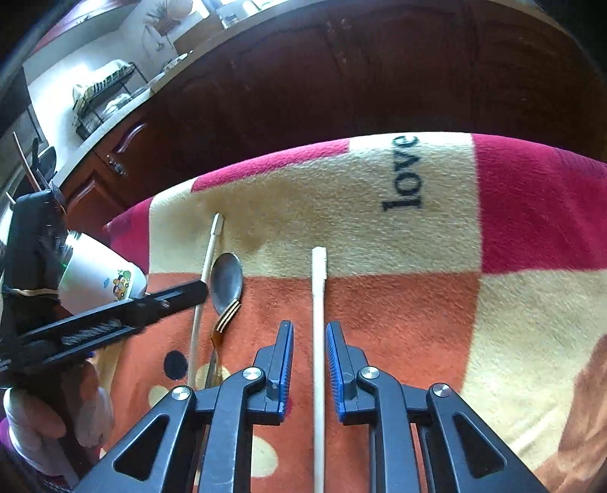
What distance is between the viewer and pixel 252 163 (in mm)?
180

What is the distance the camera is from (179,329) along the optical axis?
0.192 metres

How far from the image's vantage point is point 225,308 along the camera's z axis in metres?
0.180

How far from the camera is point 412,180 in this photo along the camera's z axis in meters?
0.126

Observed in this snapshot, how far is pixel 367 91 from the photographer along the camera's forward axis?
0.579 m

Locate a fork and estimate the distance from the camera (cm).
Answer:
[224,325], 17.1 cm

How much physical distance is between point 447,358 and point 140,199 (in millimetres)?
1044

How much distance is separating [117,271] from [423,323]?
1.011 ft

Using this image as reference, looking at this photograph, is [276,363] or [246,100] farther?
[246,100]

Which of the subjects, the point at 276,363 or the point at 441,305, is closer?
the point at 276,363

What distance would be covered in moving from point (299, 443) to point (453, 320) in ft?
0.378

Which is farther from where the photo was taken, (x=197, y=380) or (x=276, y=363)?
(x=197, y=380)

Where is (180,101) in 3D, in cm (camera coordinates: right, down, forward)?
(-53.2, -71.7, 69.7)

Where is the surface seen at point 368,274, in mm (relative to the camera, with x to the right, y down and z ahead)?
(39, 3, 140)

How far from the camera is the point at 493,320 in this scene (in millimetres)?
100

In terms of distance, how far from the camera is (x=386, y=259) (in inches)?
5.35

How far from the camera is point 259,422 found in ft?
0.218

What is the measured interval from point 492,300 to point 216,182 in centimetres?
23.4
